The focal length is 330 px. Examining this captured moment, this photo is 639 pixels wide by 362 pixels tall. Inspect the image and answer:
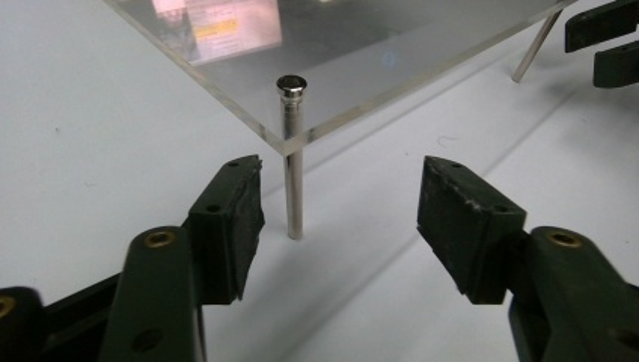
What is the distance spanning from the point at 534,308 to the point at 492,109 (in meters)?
0.184

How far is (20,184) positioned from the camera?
0.126 meters

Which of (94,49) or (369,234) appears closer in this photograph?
(369,234)

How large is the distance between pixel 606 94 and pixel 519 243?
28.0 cm

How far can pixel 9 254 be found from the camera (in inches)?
4.40

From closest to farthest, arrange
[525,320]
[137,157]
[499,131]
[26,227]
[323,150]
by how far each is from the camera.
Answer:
[525,320] < [26,227] < [137,157] < [323,150] < [499,131]

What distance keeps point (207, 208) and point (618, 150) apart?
272mm

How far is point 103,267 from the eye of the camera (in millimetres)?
115

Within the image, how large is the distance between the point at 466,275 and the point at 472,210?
0.051 ft

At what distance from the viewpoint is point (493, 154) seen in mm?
191

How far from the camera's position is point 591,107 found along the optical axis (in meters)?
0.244

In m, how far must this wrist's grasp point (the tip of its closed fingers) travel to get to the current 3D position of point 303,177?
0.049

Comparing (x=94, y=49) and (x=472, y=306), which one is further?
(x=94, y=49)

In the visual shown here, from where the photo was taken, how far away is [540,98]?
0.237 metres

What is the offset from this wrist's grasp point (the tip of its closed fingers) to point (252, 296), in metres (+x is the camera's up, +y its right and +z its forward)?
(-0.047, -0.029, 0.012)

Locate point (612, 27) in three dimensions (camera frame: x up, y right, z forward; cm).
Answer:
(10.3, 19.7, 21.9)

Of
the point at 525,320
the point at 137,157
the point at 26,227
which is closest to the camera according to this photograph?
the point at 525,320

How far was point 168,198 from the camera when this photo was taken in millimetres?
135

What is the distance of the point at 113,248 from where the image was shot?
0.392 ft

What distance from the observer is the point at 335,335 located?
0.118 m

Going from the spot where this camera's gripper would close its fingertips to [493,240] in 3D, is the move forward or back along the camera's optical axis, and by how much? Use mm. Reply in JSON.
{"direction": "back", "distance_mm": 37}

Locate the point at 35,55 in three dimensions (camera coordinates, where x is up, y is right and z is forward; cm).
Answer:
(6.5, -14.5, 16.6)

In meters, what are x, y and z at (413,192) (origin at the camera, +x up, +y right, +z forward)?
(-0.005, 0.047, 0.163)

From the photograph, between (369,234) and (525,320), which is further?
(369,234)

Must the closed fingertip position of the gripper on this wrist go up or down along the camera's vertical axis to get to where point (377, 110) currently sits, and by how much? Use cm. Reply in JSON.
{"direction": "up", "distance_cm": 3.7}

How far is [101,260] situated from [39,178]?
4.6cm

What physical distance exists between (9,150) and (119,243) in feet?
0.215
